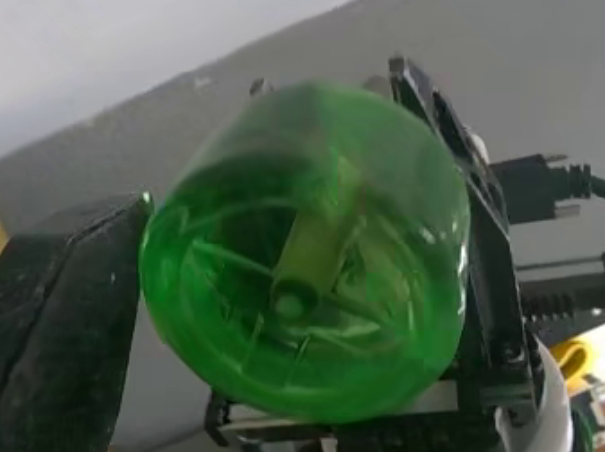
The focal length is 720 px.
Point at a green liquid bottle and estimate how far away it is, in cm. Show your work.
Position in the image: (304, 260)
Edge pixels: (192, 165), (455, 352)
Size in pixels = √((455 − 192)² + (352 − 165)²) = 323 px
True size ≈ 4.3 cm
Depth = focal length × true size ÷ size in pixels = 720 × 4.3 ÷ 323 = 9.6 cm
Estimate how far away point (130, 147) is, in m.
0.740
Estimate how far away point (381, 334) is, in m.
0.093
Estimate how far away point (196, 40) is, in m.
0.631
